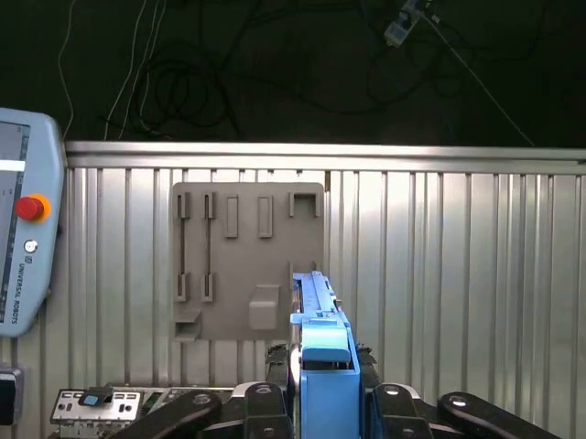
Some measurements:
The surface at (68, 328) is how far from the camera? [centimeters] 50.7 cm
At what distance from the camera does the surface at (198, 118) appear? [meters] 1.339 m
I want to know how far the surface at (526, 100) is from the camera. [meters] 1.347 m
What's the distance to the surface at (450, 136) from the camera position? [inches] 53.1 in
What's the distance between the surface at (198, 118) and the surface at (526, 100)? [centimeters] 123.4 cm
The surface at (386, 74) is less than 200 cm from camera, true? yep
